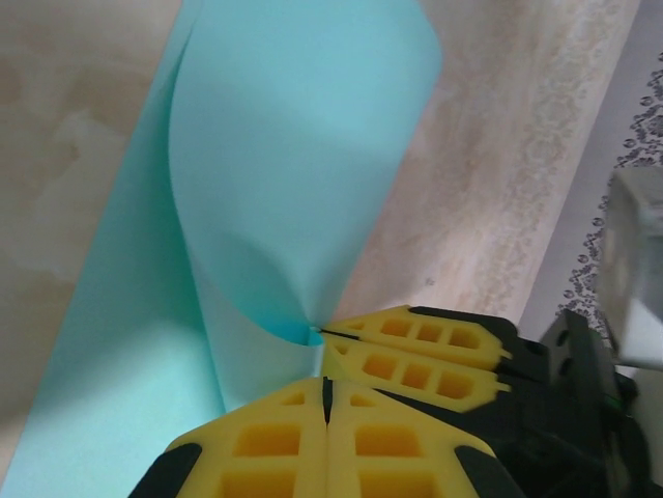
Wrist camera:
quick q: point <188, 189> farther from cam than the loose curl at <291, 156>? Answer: no
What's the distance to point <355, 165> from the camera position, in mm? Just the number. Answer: 136
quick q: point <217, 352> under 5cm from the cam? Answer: no
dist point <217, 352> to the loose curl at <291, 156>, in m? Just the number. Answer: 0.058
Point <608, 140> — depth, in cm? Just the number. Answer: 59.7
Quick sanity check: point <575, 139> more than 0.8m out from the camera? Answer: no
